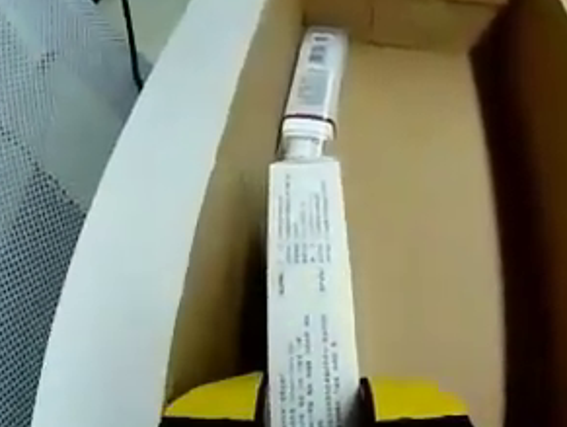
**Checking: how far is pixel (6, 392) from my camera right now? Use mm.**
about 198 mm

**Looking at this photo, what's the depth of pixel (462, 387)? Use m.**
about 0.164 m

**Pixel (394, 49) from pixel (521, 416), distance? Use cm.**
about 24.3 cm

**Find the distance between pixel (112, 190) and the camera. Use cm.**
about 24.0 cm

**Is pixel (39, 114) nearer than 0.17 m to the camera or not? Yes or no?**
no

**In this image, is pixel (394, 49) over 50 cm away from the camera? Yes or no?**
no

